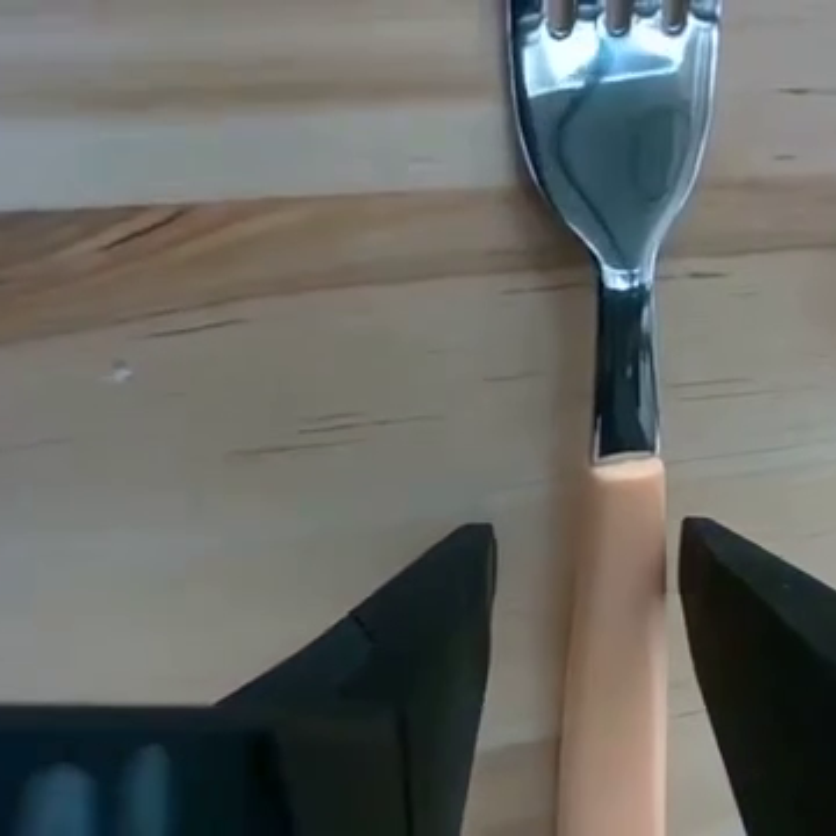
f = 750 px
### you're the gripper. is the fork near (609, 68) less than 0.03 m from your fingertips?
no

